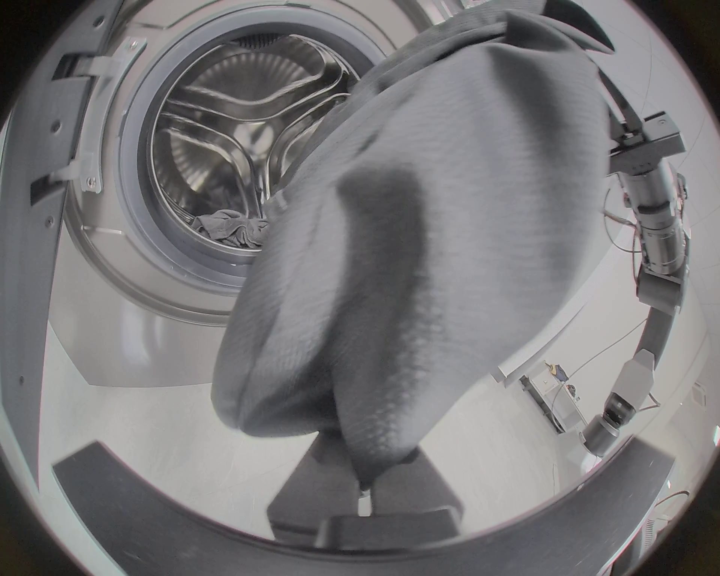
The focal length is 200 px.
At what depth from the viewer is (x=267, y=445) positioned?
32.8 cm

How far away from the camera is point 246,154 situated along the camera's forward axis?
0.330m

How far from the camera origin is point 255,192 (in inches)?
16.03

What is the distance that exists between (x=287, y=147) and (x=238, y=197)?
166mm

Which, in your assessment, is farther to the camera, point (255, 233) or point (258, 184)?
point (258, 184)

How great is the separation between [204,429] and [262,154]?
1.939ft

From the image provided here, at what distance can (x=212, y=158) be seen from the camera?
0.303 metres

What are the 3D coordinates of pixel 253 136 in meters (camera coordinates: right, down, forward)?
(-0.219, -0.311, 0.308)

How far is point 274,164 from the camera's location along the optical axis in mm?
379

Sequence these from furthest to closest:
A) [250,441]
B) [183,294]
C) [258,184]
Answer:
[258,184] > [250,441] > [183,294]

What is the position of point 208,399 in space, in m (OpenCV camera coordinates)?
(-0.331, 0.247, 0.323)

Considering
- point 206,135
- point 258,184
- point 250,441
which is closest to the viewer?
point 206,135

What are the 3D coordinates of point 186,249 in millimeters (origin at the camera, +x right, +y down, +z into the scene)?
(-207, -45, 183)

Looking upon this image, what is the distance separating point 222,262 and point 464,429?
1098 millimetres

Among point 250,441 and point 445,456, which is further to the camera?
point 445,456

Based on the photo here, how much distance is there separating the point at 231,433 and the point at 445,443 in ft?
2.440

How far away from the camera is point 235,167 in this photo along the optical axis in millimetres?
342

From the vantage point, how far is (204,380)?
321mm

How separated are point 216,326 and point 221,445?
26.9cm

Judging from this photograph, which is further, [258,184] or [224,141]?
[258,184]

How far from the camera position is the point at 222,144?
0.950ft

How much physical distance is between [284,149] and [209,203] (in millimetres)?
218

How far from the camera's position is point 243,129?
0.288m
